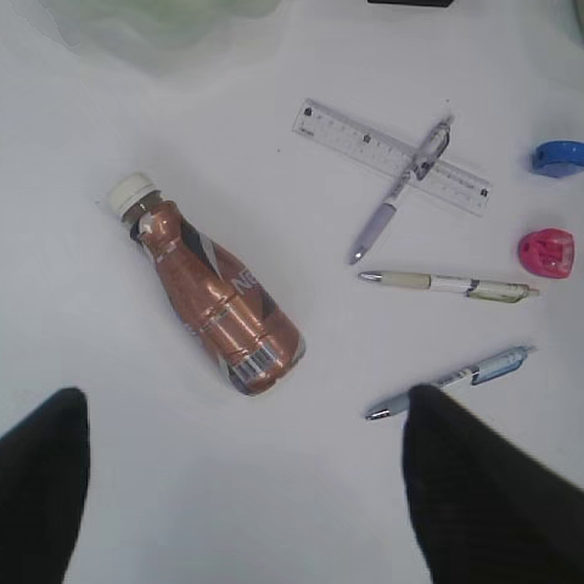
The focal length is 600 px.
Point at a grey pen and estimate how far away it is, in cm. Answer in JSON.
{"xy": [434, 145], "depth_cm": 47.2}
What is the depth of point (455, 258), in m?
0.471
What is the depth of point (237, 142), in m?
0.450
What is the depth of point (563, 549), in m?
0.067
